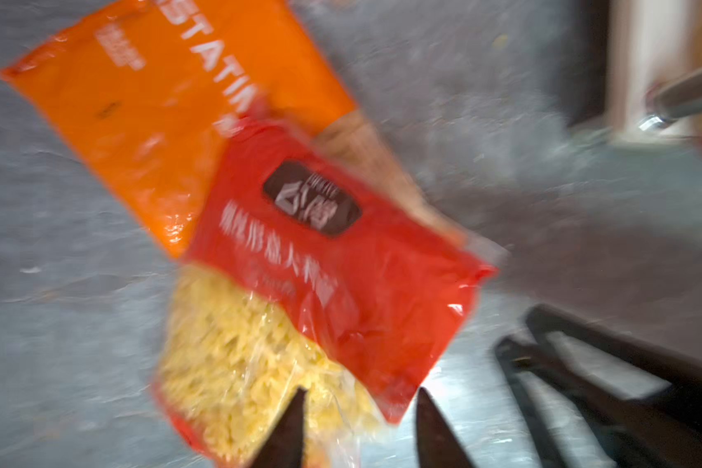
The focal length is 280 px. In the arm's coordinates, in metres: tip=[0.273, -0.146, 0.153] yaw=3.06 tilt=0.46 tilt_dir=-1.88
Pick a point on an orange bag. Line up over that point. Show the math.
Orange bag: pixel (144, 81)
Where the gripper would land: (338, 307)
Offset right in the image ≈ -0.125 m
Offset up in the image ≈ 0.148 m
Image right, in the arm's axes = (cos(yaw), sin(yaw)) = (cos(3.06), sin(3.06)) = (-0.997, 0.082)
Image up, in the arm's axes = (-sin(yaw), cos(yaw)) = (-0.082, -0.997)
Move = offset right × image right + offset up × image up = -0.125 × (-0.997, 0.082) + 0.148 × (-0.082, -0.997) = (0.112, -0.158) m
Goal = tip + move = (0.273, -0.146) + (0.112, -0.158) = (0.385, -0.304) m
Distance to move = √(0.112² + (-0.158)²) = 0.194 m
Already lined up (within 0.02 m)? 0.194 ≥ 0.02, so no
